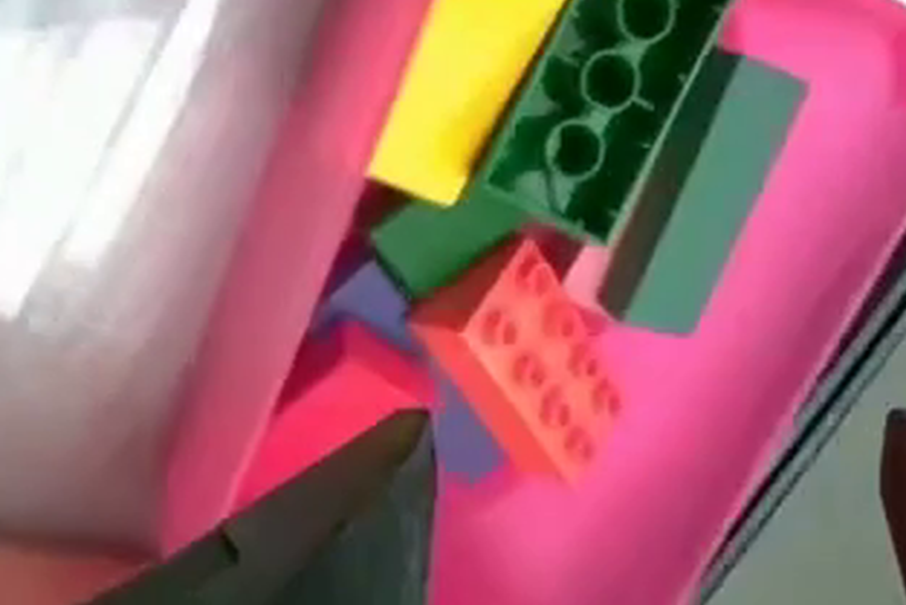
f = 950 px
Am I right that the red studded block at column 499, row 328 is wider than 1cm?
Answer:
yes
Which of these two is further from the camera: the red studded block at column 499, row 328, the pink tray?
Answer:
pink tray
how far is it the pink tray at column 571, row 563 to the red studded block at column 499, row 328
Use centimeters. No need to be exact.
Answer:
9
